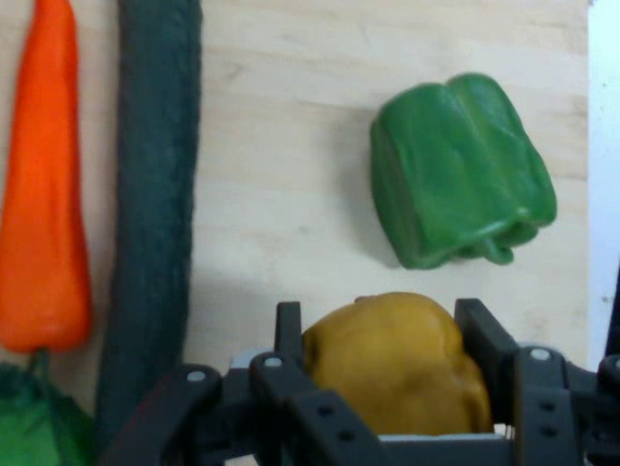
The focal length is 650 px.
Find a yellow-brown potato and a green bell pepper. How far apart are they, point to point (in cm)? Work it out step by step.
Yellow-brown potato: pixel (392, 359), depth ≈ 16.6 cm
Green bell pepper: pixel (459, 168), depth ≈ 27.7 cm
Difference across the image ≈ 8.0 cm
Depth difference = 27.7 - 16.6 = 11.1 cm
Distance = √(difference across the image² + depth difference²) = √(8.0² + 11.1²) = 13.7 cm
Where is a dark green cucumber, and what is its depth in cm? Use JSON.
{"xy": [153, 205], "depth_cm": 27.7}
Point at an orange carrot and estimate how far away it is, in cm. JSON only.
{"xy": [37, 185], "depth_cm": 28.1}
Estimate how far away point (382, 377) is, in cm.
16.3
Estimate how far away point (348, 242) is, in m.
0.325
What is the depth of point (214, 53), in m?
0.335
